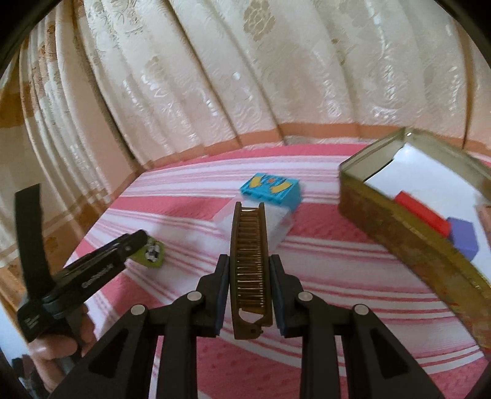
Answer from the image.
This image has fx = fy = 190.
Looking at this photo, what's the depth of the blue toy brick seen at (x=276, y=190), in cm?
It's about 20.6 centimeters away.
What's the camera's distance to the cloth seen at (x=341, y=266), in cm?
I'd say 14.8 centimeters.
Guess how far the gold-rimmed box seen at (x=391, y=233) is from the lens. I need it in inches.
5.0 inches or so.
